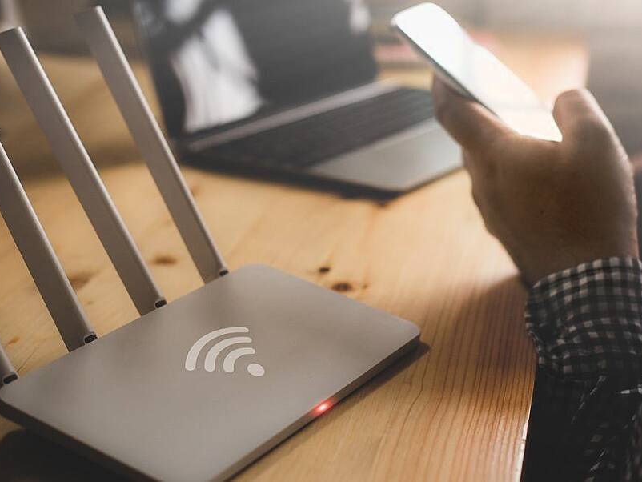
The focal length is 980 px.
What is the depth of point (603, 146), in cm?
63.7
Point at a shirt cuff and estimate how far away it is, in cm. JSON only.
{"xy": [593, 319], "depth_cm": 59.7}
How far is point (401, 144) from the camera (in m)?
0.91
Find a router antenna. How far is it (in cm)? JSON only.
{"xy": [79, 170], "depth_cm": 59.4}
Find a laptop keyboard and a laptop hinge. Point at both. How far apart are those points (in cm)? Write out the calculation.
Laptop keyboard: pixel (331, 131), depth ~ 93.4 cm
Laptop hinge: pixel (290, 115), depth ~ 98.1 cm
Difference in the image plane ~ 4.7 cm
Depth difference = 98.1 - 93.4 = 4.7 cm
Distance = sqrt(difference in the image plane**2 + depth difference**2) = sqrt(4.7**2 + 4.7**2) = 6.6 cm
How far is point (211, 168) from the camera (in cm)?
90.3
